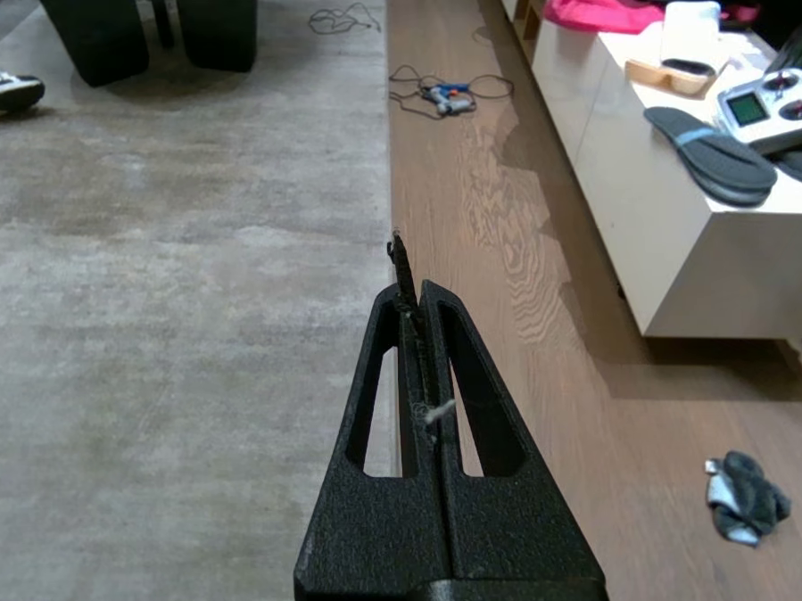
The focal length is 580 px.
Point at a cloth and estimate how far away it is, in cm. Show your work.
Pixel: (746, 510)
Opposite edges: (712, 520), (764, 475)
Span in the image = sqrt((764 - 712)^2 + (520 - 475)^2) = 69 px
Physical span ≈ 11.3 cm
Depth = focal length * physical span / span in the image = 580 * 11.3 / 69 = 95.0 cm
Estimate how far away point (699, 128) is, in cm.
96.3
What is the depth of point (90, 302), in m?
1.262
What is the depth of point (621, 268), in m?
1.195
